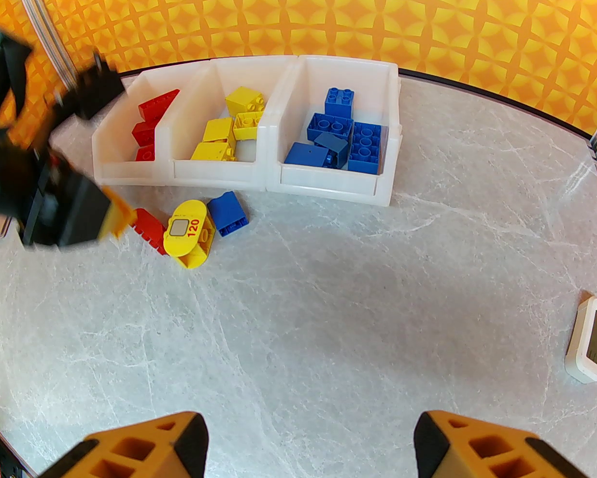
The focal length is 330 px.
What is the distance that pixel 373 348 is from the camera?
26.2cm

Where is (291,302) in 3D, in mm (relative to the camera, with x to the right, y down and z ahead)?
(-6, 57, 289)

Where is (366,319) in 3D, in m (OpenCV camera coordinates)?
(0.060, 0.070, 0.274)

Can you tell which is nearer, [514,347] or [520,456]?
[520,456]

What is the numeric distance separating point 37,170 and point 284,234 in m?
0.238

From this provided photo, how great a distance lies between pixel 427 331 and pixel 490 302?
7.3cm

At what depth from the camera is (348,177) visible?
0.969 ft

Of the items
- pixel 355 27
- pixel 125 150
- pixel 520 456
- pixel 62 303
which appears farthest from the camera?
pixel 355 27

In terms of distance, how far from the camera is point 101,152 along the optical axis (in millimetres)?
348

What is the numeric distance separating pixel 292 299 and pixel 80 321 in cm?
25.1

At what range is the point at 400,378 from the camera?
0.246 metres

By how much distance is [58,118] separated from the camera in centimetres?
19.0

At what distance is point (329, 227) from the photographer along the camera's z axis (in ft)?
1.054

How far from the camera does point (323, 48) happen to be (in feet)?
1.554

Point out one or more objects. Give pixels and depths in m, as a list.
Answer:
- loose legos (188,234): 0.298 m

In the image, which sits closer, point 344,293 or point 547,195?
point 344,293

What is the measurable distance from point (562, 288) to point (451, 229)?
155mm

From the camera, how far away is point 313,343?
26.9 centimetres
